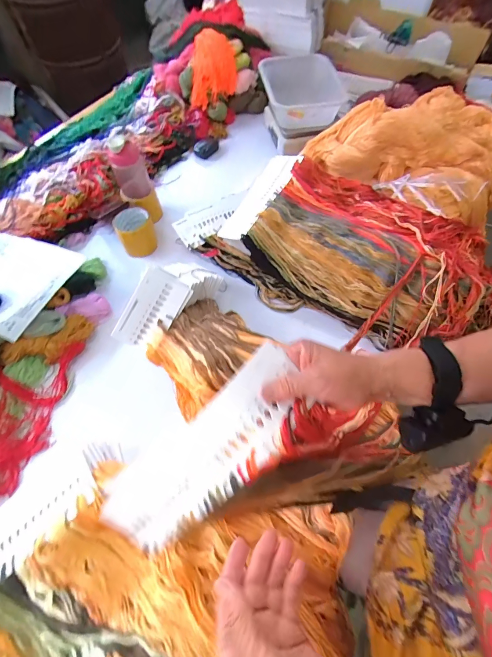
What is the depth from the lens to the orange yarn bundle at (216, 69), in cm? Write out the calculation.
Edges: (205, 28), (204, 111)
Physical span parallel to the image plane ≈ 24.4 cm
Span in the image = √((205 − 204)² + (111 − 28)²) = 83 px
Focal length ≈ 310 px
Depth = focal length × physical span ÷ span in the image = 310 × 24.4 ÷ 83 = 91.1 cm
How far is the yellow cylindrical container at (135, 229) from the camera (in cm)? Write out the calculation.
Edges: (125, 209), (149, 255)
Physical span parallel to the image plane ≈ 12.2 cm
Span in the image = √((149 − 125)² + (255 − 209)²) = 52 px
Depth = focal length × physical span ÷ span in the image = 310 × 12.2 ÷ 52 = 72.7 cm
